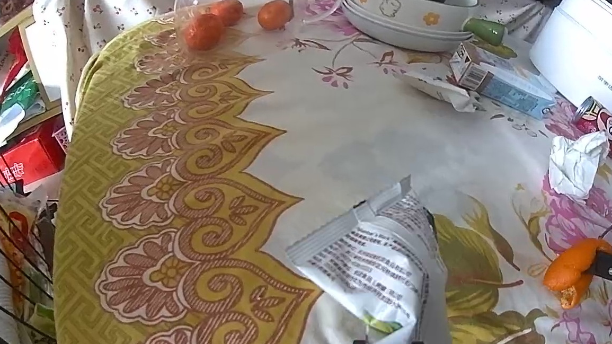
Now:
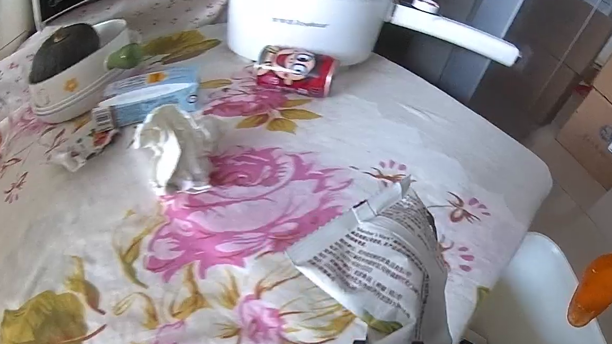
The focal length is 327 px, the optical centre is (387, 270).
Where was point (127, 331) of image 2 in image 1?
[542, 295]
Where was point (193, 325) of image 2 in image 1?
[585, 308]
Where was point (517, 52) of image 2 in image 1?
out of view
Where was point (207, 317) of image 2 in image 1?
[593, 306]
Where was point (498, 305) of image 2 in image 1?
out of view
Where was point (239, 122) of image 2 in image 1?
hidden
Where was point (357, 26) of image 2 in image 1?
out of view
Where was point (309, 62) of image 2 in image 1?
out of view
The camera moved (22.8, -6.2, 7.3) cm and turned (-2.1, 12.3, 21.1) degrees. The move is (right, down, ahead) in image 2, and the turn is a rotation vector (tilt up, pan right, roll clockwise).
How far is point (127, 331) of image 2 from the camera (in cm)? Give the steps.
In image 1: (542, 295)
Lens distortion: too large to triangulate
Estimated depth ≈ 15.8 cm
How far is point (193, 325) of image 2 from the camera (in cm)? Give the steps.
In image 1: (585, 308)
Lens distortion: too large to triangulate
Estimated depth ≈ 17.7 cm
